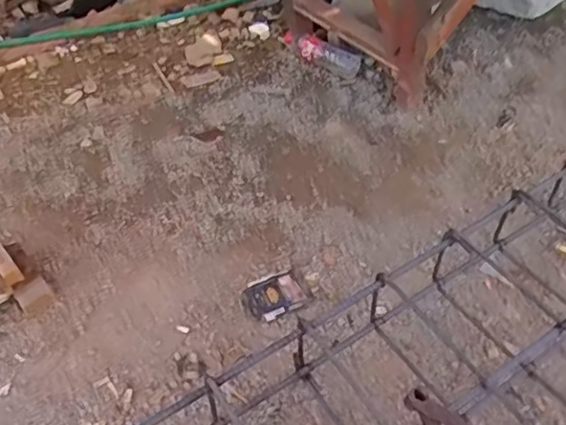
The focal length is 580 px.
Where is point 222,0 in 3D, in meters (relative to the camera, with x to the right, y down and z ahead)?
(-0.193, -0.672, 1.849)

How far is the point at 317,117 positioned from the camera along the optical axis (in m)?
1.42

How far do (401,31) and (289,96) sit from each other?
336 millimetres

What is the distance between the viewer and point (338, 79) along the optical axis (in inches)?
60.72

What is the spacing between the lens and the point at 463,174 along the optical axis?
128.6cm

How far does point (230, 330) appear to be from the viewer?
1.04 meters

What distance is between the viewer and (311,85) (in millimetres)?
1477

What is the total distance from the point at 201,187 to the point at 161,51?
1.949 ft

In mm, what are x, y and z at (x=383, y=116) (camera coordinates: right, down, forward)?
(244, -232, 1410)

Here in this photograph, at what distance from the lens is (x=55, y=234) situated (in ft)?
3.95

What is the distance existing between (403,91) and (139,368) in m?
0.88

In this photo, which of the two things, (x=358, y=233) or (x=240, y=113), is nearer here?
(x=358, y=233)

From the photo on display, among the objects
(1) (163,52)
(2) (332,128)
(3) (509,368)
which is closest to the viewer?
(3) (509,368)

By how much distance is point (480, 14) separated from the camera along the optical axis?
1621 millimetres

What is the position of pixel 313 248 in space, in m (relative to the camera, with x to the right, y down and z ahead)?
(0.060, 0.071, 1.161)

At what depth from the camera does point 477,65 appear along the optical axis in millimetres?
1503

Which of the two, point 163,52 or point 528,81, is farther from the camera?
point 163,52

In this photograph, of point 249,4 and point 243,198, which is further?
point 249,4

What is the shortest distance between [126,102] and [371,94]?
0.63m

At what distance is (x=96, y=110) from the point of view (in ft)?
4.92

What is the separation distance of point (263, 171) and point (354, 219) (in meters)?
0.24

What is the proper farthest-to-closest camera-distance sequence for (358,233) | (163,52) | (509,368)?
(163,52) → (358,233) → (509,368)

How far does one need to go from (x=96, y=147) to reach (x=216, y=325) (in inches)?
23.48
